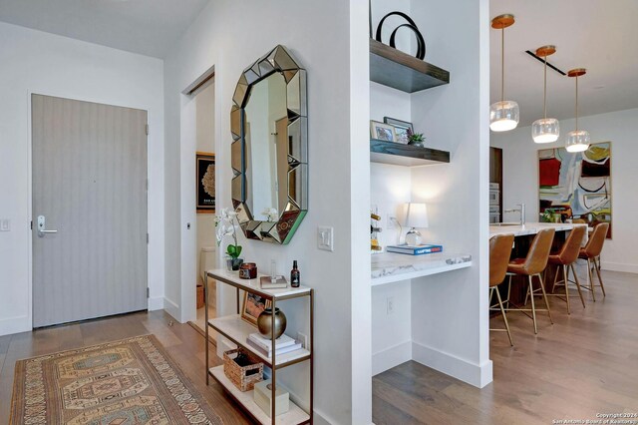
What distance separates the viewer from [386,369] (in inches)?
99.2

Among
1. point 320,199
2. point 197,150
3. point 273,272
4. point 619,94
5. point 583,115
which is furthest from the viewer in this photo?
point 583,115

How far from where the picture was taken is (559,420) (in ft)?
6.26

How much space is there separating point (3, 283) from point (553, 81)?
6786 mm

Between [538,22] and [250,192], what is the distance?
3082 mm

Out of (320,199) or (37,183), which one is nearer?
(320,199)

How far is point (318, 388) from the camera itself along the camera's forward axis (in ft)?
6.16

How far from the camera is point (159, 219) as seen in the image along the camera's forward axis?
4152mm

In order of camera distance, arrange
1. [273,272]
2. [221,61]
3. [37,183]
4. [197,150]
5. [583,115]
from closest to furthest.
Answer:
[273,272] < [221,61] < [37,183] < [197,150] < [583,115]

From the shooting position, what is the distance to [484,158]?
7.63 feet

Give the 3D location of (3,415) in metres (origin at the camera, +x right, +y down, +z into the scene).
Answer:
(-1.77, 1.14, 2.00)

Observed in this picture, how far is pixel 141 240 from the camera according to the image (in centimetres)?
403

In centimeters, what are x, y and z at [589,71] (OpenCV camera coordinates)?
(340, -177, 448)

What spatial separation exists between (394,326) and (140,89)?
3.71m

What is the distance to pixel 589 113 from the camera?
6.49 metres

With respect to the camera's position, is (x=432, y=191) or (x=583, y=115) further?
(x=583, y=115)

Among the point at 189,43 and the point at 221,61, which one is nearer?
the point at 221,61

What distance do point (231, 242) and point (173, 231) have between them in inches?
53.1

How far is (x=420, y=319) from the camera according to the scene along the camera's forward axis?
8.72 ft

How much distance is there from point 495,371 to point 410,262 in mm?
1148

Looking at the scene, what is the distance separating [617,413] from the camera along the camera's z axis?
77.9 inches

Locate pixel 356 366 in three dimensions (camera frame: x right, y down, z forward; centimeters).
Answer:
(18, 73, 168)

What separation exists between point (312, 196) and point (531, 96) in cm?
520
